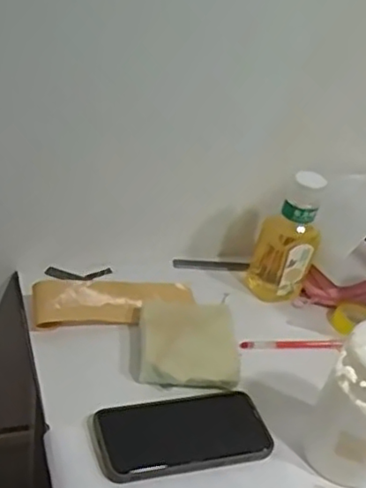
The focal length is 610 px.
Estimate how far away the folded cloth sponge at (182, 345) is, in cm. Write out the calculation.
Endpoints: (139, 346), (239, 346)
Real size ≈ 10.9 cm
Size in the image = 239 - 139 = 100 px
Distance = focal length * real size / size in the image = 610 * 10.9 / 100 = 66.5 cm
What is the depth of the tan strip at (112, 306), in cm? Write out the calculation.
Endpoints: (31, 301), (192, 301)
Real size ≈ 18.8 cm
Size in the image = 192 - 31 = 161 px
Distance = focal length * real size / size in the image = 610 * 18.8 / 161 = 71.2 cm
